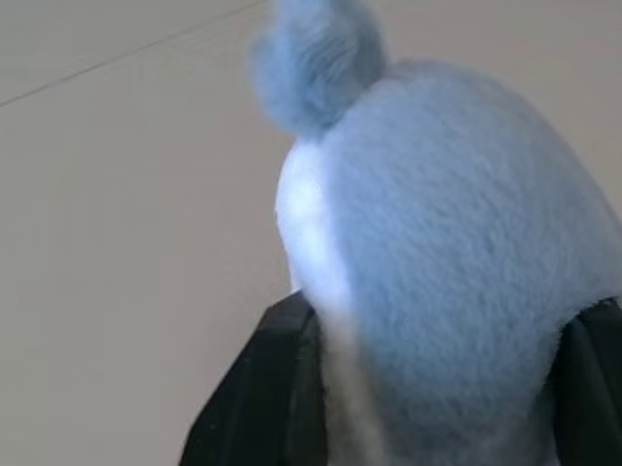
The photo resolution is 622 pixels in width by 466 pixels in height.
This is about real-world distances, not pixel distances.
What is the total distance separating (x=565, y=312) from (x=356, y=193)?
37 millimetres

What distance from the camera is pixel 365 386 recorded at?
0.357ft

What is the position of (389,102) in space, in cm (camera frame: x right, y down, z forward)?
(1.3, -2.1, 11.2)

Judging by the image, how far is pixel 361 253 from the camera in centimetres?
10.7

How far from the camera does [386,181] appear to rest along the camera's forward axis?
10.6 cm

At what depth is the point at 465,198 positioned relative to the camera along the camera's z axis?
105 mm

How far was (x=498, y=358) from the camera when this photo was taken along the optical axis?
10.4 centimetres

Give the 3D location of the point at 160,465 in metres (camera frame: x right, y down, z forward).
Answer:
(-0.042, 0.065, 0.193)

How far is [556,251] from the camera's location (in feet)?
0.342

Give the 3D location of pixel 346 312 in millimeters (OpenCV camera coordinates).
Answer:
(6, 13, 108)

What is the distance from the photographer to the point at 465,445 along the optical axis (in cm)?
10.8

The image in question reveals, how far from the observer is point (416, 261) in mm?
105

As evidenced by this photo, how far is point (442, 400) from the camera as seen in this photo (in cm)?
10.7

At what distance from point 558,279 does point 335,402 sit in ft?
0.132

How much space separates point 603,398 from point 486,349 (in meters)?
0.022
